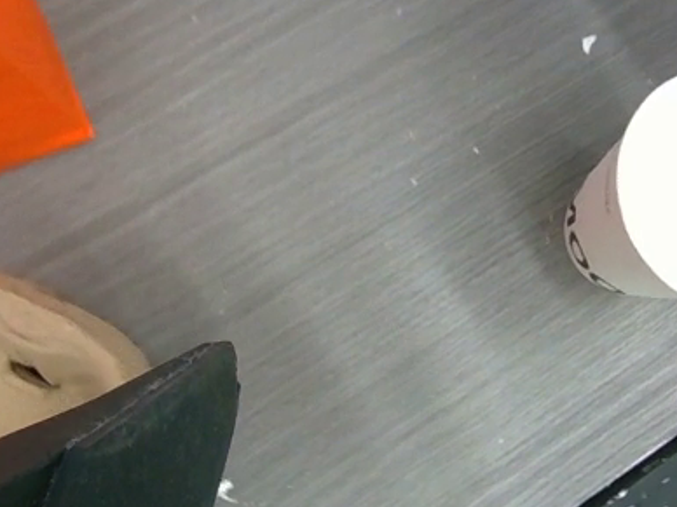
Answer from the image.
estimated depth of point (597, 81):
15 inches
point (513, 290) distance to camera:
14 inches
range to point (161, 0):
15 inches
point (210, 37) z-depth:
15 inches
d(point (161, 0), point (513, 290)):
8 inches
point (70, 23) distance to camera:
15 inches
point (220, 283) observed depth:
14 inches
